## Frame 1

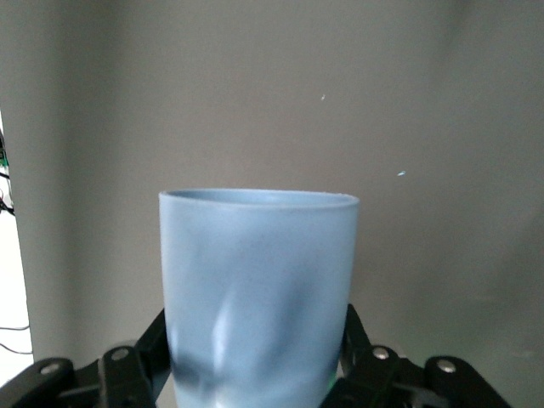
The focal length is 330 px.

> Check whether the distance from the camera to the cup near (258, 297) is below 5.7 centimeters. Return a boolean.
false
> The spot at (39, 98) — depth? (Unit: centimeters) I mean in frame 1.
roughly 51.7 centimeters
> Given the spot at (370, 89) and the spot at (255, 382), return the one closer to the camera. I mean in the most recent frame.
the spot at (255, 382)
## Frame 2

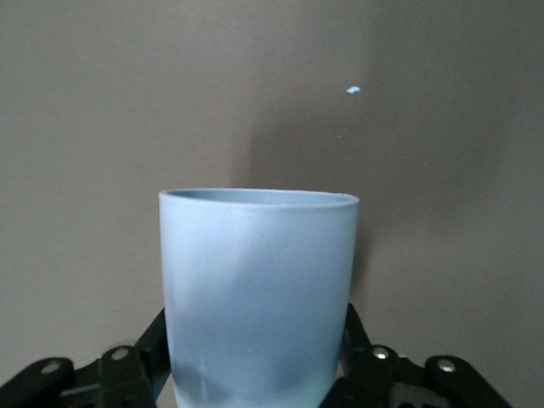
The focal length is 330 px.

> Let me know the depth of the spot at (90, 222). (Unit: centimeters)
roughly 21.8 centimeters
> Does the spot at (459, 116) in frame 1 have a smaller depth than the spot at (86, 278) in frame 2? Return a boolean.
false
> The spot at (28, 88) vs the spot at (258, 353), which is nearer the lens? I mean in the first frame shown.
the spot at (258, 353)
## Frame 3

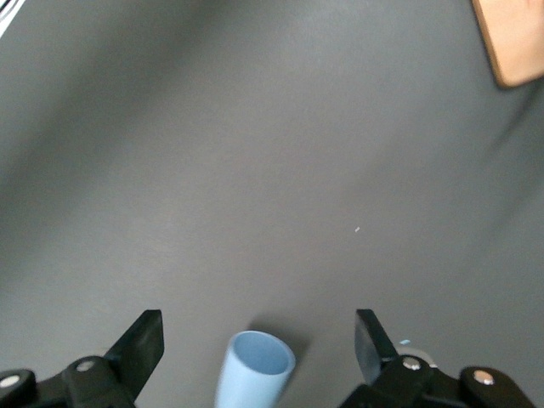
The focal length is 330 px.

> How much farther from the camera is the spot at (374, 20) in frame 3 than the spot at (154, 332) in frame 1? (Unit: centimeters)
26.3 centimeters
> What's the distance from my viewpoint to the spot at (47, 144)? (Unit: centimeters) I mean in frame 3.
roughly 42.7 centimeters
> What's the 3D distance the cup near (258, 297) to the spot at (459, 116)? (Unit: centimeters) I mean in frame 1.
roughly 44.8 centimeters
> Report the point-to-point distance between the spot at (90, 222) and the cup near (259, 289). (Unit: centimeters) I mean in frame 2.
roughly 16.2 centimeters
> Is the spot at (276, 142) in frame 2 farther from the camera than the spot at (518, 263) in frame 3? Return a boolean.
false
